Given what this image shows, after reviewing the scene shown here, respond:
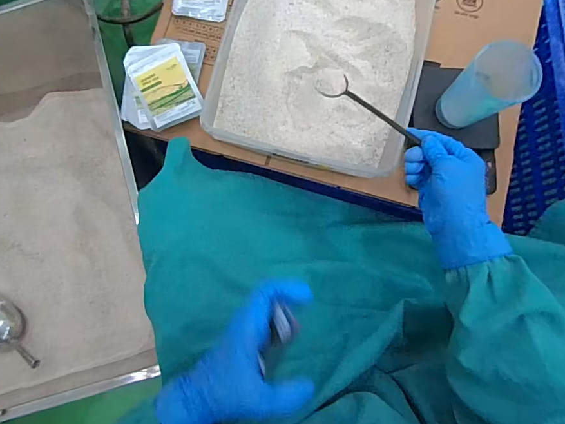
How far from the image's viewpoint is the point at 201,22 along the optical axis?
2.005ft

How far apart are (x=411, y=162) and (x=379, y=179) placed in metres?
0.116

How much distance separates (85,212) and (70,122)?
214 mm

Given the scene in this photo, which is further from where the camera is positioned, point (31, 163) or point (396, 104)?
point (31, 163)

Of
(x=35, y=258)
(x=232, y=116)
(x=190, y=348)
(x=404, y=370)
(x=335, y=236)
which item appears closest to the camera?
(x=190, y=348)

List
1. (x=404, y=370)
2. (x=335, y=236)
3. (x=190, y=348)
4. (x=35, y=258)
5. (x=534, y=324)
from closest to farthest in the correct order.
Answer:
(x=534, y=324)
(x=190, y=348)
(x=404, y=370)
(x=335, y=236)
(x=35, y=258)

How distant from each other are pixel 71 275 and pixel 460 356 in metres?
0.746

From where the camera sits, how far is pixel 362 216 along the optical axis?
2.170 feet

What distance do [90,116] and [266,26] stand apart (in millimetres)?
494

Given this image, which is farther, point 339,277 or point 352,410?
point 339,277

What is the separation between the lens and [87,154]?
823mm

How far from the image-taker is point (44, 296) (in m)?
0.747

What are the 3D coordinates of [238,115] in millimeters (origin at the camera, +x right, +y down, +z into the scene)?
(-68, -147, 562)

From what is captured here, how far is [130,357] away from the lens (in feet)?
2.198

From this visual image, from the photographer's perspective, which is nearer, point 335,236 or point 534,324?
point 534,324

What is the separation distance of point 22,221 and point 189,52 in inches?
22.33

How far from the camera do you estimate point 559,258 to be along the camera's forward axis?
49.7 centimetres

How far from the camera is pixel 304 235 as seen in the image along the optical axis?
1.989 feet

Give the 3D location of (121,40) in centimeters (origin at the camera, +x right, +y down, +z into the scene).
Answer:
(-45.3, -48.1, 99.2)

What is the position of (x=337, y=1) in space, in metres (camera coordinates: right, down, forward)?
(0.086, -0.338, 0.608)

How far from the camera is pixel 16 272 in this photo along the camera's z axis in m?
0.753

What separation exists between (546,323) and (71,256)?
82.9cm

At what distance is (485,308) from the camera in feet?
1.290
